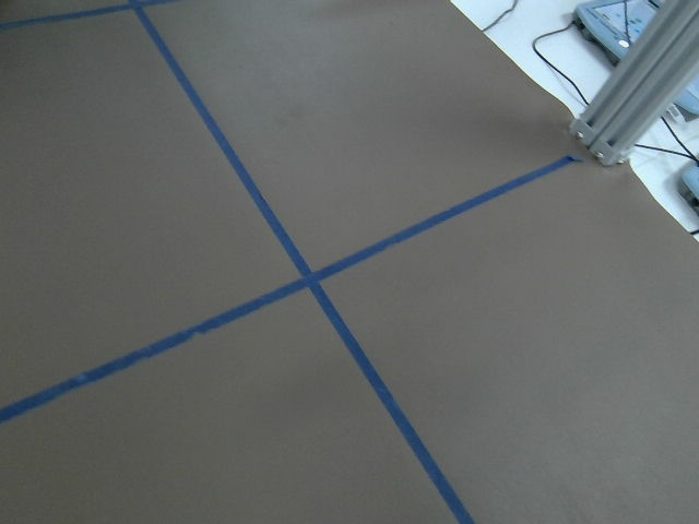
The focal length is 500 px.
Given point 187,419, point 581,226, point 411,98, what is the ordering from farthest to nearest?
point 411,98, point 581,226, point 187,419

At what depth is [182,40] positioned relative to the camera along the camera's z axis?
55.9 centimetres

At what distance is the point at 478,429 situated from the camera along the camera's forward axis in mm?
389

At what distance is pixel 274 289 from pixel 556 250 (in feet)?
0.918

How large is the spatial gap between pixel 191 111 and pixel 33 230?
18.7 centimetres

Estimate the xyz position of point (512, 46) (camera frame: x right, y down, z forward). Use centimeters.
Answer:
(28.0, -37.0, 87.2)

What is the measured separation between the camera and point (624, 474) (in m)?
0.391

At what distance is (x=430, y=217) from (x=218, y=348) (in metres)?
0.234

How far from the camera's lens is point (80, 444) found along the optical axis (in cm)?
33.2

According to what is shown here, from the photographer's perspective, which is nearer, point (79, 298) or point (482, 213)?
point (79, 298)

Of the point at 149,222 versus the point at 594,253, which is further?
the point at 594,253

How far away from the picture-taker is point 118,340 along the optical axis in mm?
373

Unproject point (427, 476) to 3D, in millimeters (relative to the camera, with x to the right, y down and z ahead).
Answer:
(55, 156, 363)

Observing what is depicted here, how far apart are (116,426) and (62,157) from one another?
0.250m

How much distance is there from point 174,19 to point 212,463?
0.487 m

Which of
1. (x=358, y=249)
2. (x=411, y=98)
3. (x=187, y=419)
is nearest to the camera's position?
(x=187, y=419)

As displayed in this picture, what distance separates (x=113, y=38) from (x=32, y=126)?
5.70 inches

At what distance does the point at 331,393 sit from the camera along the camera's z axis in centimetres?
38.2

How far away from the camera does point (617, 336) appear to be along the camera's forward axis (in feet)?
1.502

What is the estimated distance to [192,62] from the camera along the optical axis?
0.543 m

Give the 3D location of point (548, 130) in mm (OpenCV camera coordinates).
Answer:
(232, -153, 593)

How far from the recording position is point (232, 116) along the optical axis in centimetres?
51.3
